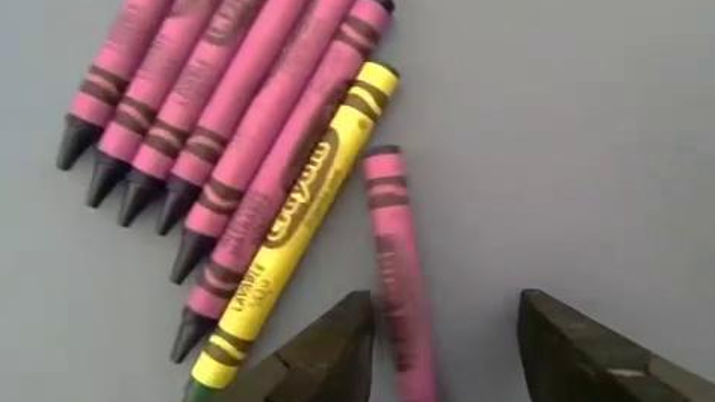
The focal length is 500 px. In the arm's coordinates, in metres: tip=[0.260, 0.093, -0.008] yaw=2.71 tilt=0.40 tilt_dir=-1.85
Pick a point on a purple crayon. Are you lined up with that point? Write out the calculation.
Purple crayon: at (404, 284)
Where the gripper would land: (452, 315)
Gap right in the image ≈ -0.011 m
Gap up in the image ≈ 0.006 m
Image right, in the arm's axes = (cos(yaw), sin(yaw)) = (cos(2.71), sin(2.71)) = (-0.908, 0.418)
Image up, in the arm's axes = (-sin(yaw), cos(yaw)) = (-0.418, -0.908)
Move = gap right · image right + gap up · image up = -0.011 · (-0.908, 0.418) + 0.006 · (-0.418, -0.908) = (0.007, -0.010) m
New position = tip + move = (0.260, 0.093) + (0.007, -0.010) = (0.267, 0.083) m
Length of the move = √(0.007² + (-0.010)²) = 0.012 m
Lined up (within 0.02 m)? 0.012 < 0.02, so yes
